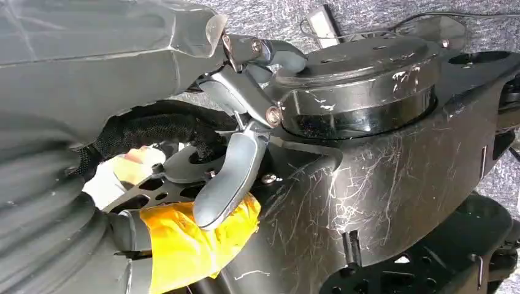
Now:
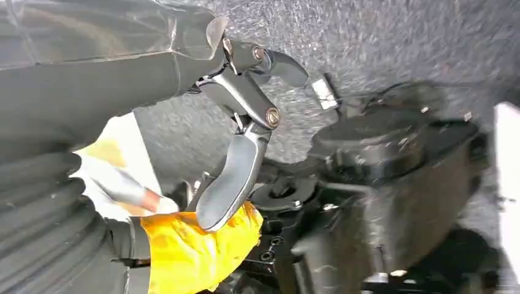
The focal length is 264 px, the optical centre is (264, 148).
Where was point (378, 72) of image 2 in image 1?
[391, 1]
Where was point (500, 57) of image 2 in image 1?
out of view
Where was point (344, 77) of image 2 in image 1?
[348, 9]
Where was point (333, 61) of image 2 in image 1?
out of view
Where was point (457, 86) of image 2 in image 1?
[493, 15]
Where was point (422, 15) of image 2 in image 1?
out of view
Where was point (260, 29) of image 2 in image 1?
out of view
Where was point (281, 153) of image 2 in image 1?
hidden
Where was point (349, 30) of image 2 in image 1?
out of view
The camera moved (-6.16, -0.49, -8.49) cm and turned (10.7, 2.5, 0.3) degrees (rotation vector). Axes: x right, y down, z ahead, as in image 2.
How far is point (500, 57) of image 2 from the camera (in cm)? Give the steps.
In image 1: out of view, so can't triangulate
Estimated depth ≈ 58.1 cm
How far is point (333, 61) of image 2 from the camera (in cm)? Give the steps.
In image 1: out of view, so can't triangulate
Estimated depth ≈ 75.8 cm
